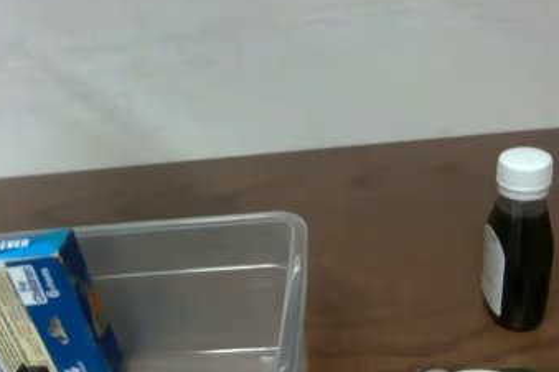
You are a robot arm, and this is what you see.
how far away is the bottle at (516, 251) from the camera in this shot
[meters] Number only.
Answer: 0.310
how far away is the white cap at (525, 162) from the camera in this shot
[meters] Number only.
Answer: 0.289
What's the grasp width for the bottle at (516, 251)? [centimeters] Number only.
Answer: 3.8
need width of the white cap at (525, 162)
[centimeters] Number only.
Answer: 2.8
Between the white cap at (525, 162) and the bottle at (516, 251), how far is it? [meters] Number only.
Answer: 0.054
